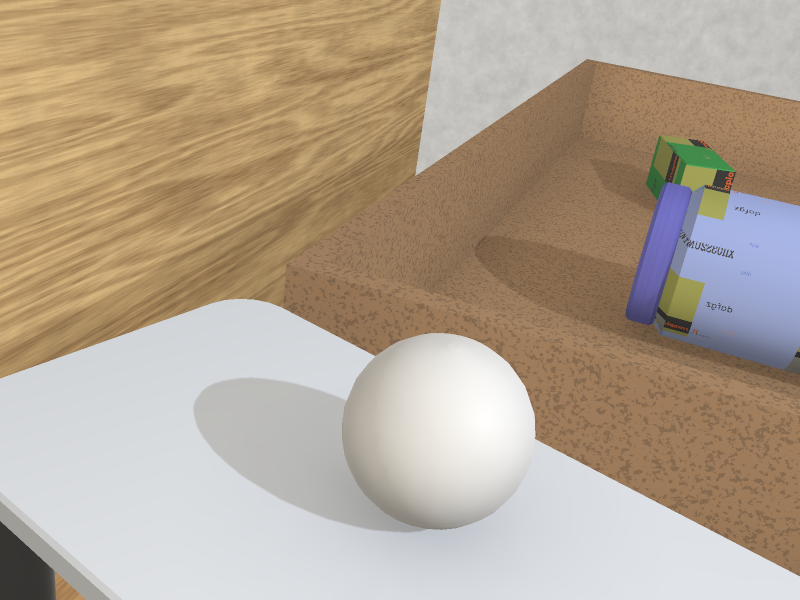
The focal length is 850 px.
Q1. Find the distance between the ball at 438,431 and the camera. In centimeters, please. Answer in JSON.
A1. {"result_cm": 16.7}

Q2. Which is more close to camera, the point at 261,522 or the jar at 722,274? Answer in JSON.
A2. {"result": "point at 261,522"}

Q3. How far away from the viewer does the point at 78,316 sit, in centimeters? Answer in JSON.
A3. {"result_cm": 52.5}

